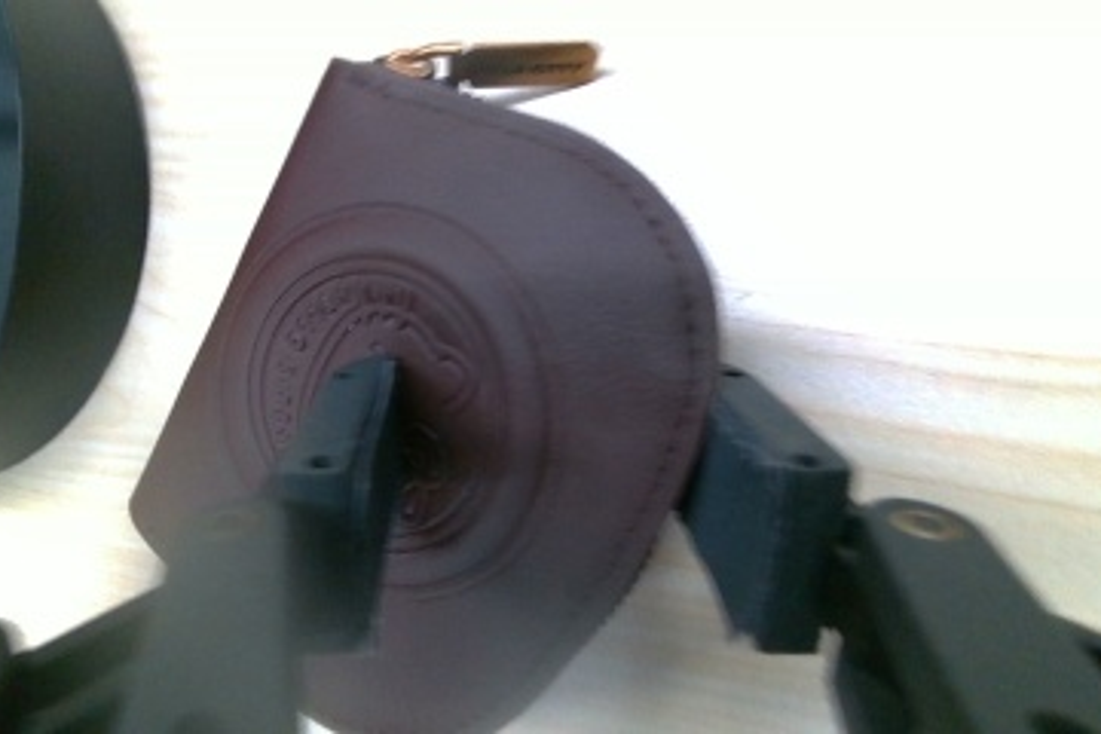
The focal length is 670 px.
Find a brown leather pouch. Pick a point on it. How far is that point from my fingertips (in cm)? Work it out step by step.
Where the fingertips would meet: pixel (525, 405), depth ≈ 11.2 cm
Brown leather pouch: pixel (466, 246), depth ≈ 10.2 cm
Forward = object depth - fingertip depth = 10.2 - 11.2 = -1.0 cm
Right of the fingertips ≈ -1.0 cm
Down from the fingertips ≈ -2.5 cm
Distance = sqrt(forward^2 + right^2 + down^2) = sqrt((-1.0)^2 + (-1.0)^2 + (-2.5)^2) = 2.9 cm
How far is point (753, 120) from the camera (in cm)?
11.4
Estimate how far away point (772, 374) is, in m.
0.115
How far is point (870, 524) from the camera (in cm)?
6.6
